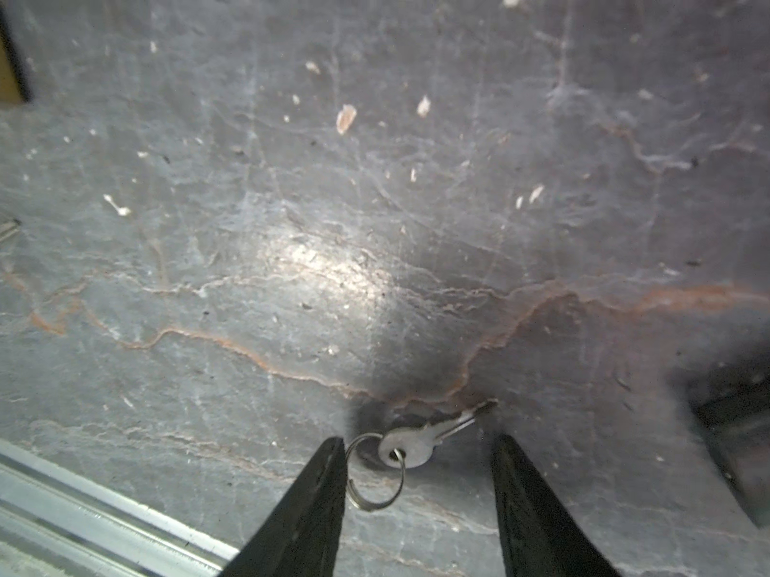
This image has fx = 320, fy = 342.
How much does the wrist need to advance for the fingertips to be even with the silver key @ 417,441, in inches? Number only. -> 0.3
